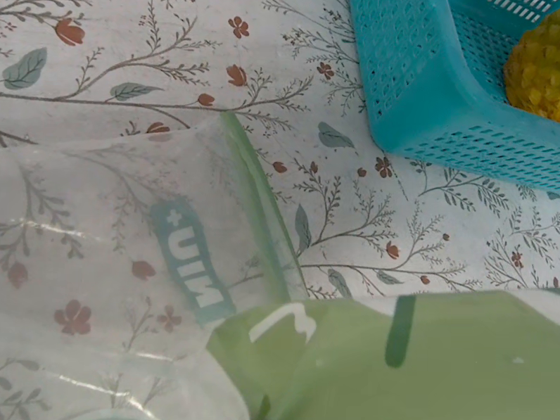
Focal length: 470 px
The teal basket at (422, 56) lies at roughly 28 cm from the camera.
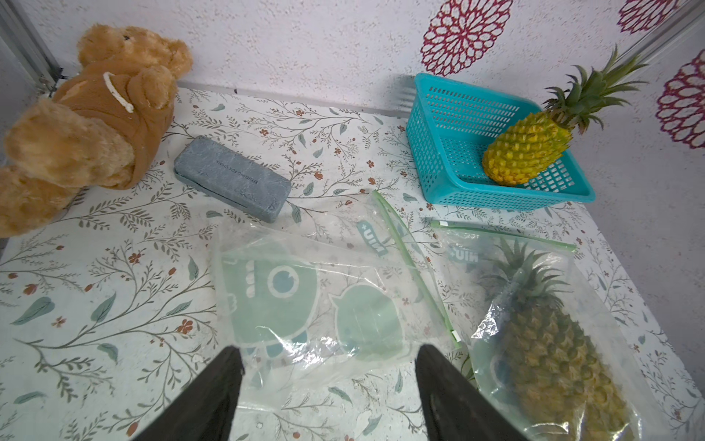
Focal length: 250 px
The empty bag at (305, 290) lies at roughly 35 cm from the camera.
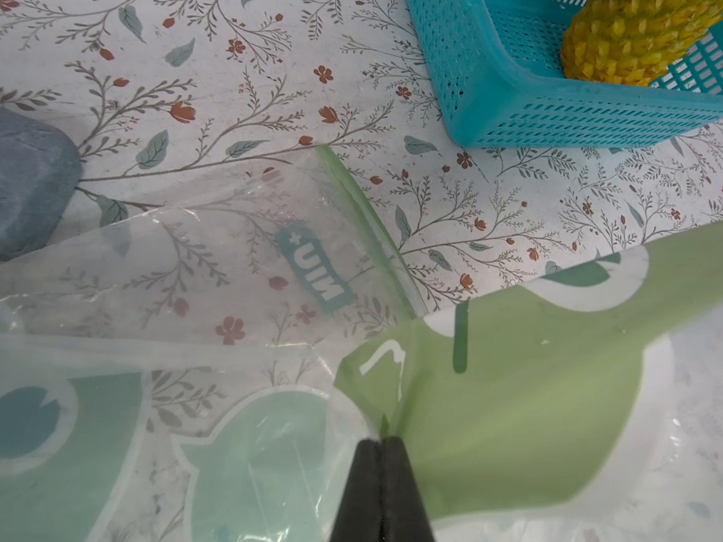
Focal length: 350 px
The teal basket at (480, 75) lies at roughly 23 cm from the camera.
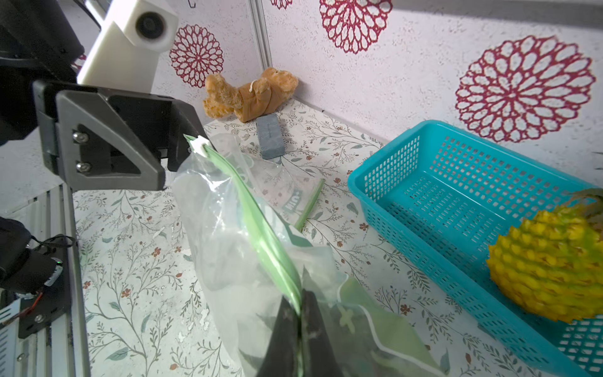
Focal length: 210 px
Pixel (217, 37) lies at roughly 70 cm from the camera.
